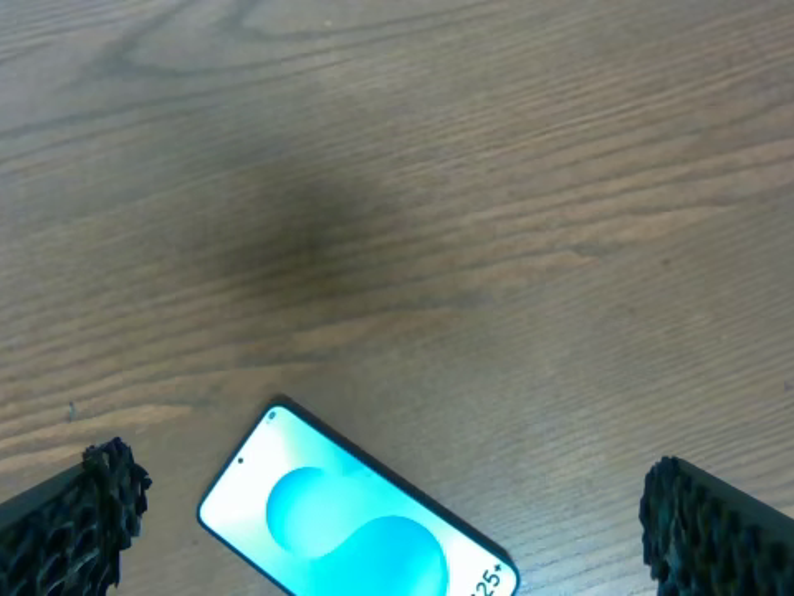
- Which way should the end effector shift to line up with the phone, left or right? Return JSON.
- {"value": "left"}
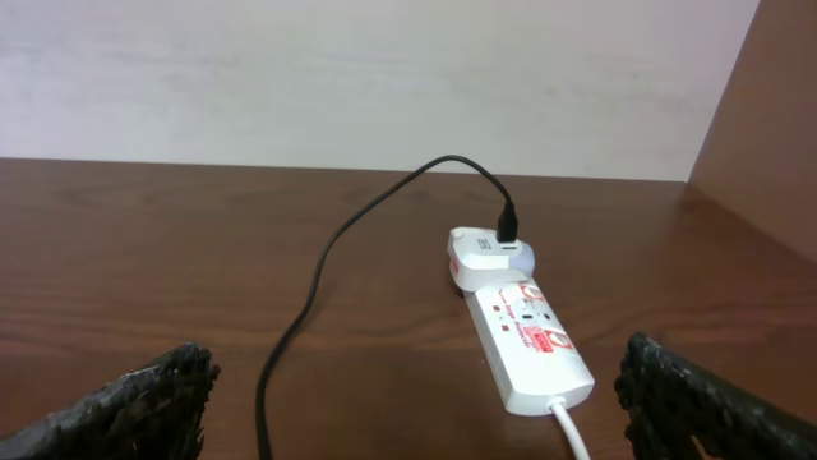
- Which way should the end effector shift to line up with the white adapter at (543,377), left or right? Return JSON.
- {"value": "right"}
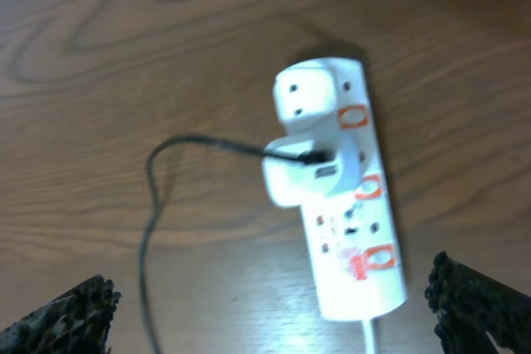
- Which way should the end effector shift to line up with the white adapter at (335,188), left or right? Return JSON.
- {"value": "right"}
